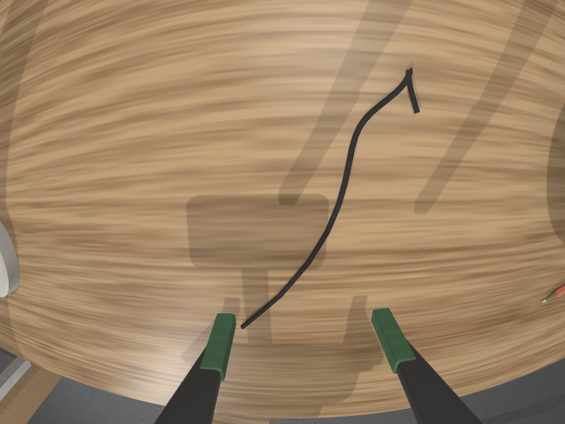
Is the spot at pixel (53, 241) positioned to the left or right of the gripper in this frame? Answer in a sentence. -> Aligning the TCP with the spot at pixel (53, 241) requires a shift to the left.
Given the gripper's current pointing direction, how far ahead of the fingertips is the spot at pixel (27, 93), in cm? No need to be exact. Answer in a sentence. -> The forward offset of the spot at pixel (27, 93) from the gripper's fingertips along the approach axis is 4 cm.
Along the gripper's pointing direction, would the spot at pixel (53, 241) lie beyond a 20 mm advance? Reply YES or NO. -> YES
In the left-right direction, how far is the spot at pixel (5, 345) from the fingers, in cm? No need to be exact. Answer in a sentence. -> I need to move sideways to line up with the spot at pixel (5, 345), and the move is 41 cm to the left.
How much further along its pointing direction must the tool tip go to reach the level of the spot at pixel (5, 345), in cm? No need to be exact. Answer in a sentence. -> The forward distance from the fingertips along the gripper's axis to the spot at pixel (5, 345) is 6 cm.
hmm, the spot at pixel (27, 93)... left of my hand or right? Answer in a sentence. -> To center on the spot at pixel (27, 93), the arm must translate left.
